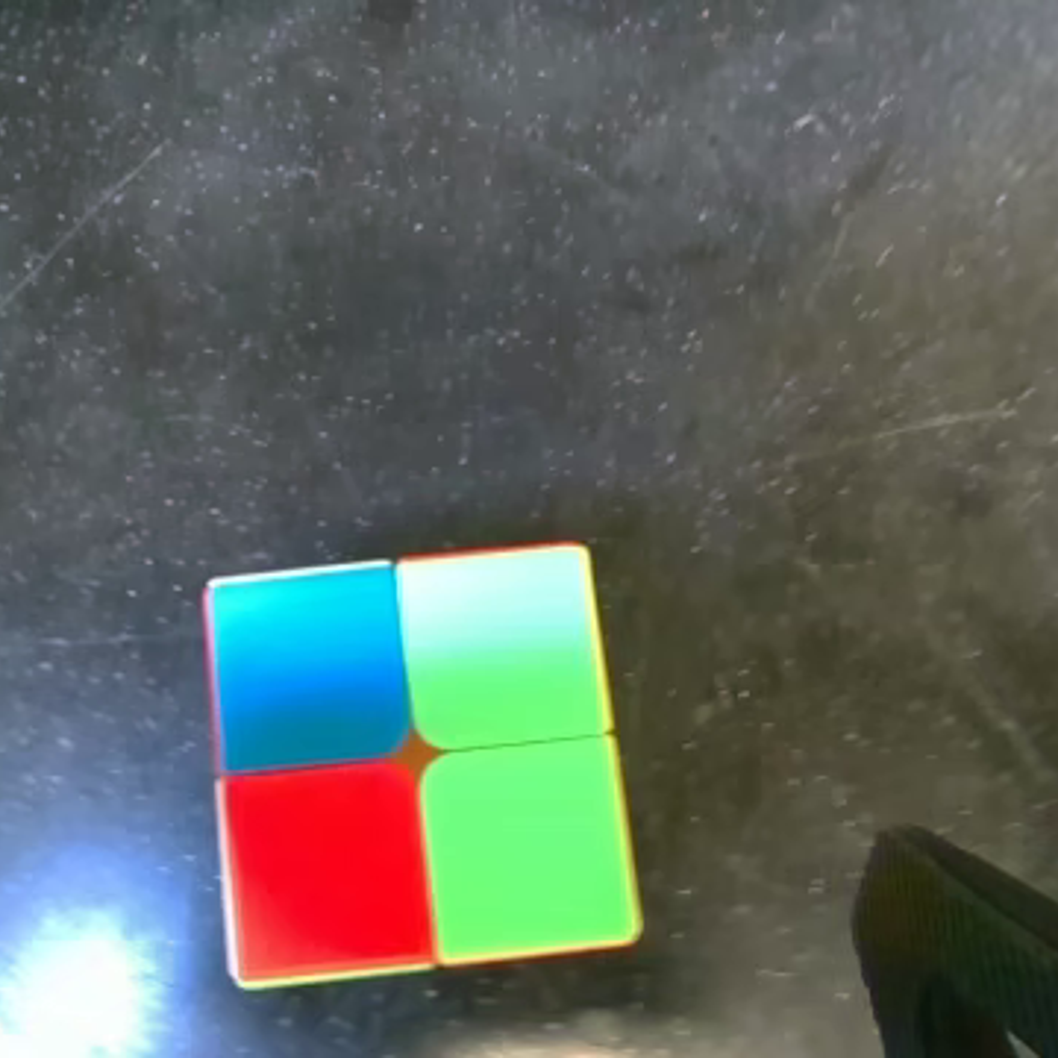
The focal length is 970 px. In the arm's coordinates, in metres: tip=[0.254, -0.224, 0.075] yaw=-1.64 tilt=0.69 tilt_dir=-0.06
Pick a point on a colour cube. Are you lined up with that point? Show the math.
Colour cube: at (415, 759)
Where the gripper would land if it went straight down: (407, 817)
Offset right in the image ≈ 0.001 m
Offset up in the image ≈ 0.007 m
Image right, in the arm's axes = (cos(yaw), sin(yaw)) = (cos(-1.64), sin(-1.64)) = (-0.069, -0.998)
Image up, in the arm's axes = (-sin(yaw), cos(yaw)) = (0.998, -0.069)
Move = offset right * image right + offset up * image up = 0.001 * (-0.069, -0.998) + 0.007 * (0.998, -0.069) = (0.007, -0.001) m
Target = tip + move = (0.254, -0.224) + (0.007, -0.001) = (0.261, -0.225) m
Distance to move = sqrt(0.007^2 + (-0.001)^2) = 0.007 m
Lined up (within 0.02 m)? 0.007 < 0.02, so yes
